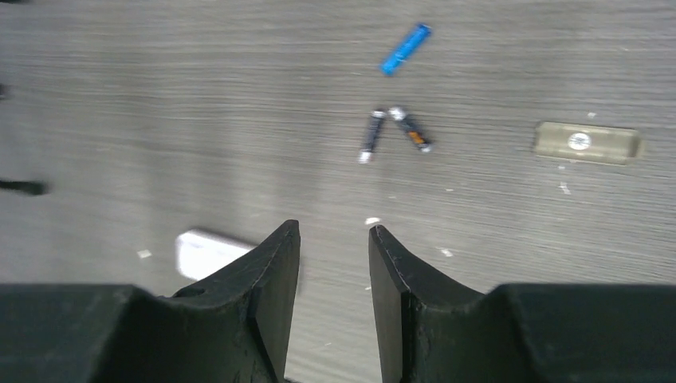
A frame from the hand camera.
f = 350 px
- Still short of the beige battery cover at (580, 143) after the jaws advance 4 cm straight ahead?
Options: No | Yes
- Yes
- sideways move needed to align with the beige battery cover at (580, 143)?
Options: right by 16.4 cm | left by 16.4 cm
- right by 16.4 cm
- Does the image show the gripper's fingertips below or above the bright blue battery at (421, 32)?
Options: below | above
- below
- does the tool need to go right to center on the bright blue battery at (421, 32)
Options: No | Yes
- Yes
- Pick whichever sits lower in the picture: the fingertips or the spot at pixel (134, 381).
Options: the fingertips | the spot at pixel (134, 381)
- the spot at pixel (134, 381)
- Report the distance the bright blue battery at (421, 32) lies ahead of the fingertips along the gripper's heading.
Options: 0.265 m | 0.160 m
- 0.160 m
